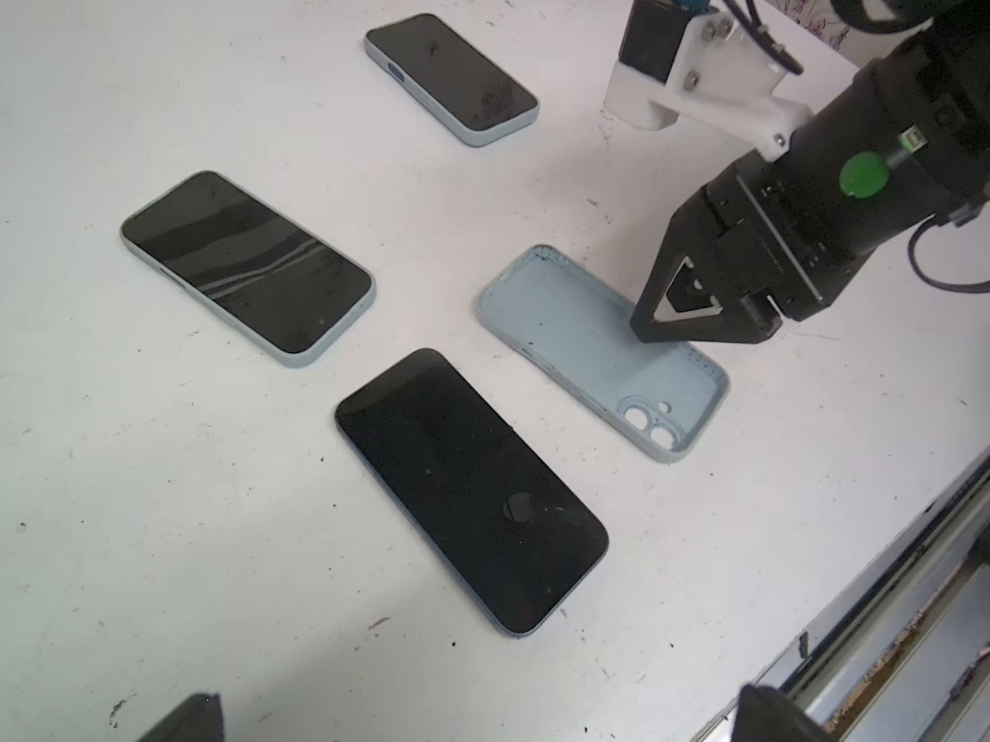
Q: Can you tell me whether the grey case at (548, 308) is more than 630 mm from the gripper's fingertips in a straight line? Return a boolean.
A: False
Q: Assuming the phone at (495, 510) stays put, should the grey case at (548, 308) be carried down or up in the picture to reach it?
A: Down.
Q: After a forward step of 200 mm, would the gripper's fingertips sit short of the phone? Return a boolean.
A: False
